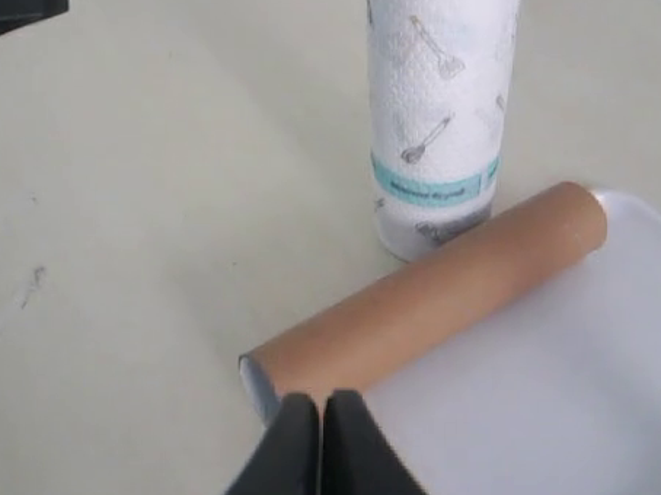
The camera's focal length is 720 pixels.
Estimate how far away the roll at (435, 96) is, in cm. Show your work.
True size ≈ 7.9 cm
Endpoints: (369, 96), (507, 96)
Size in the image = 507 - 369 = 138 px
Depth = focal length × true size / size in the image = 720 × 7.9 / 138 = 41.2 cm
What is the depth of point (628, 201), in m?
0.520
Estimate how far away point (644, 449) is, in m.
0.397
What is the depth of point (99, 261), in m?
0.511
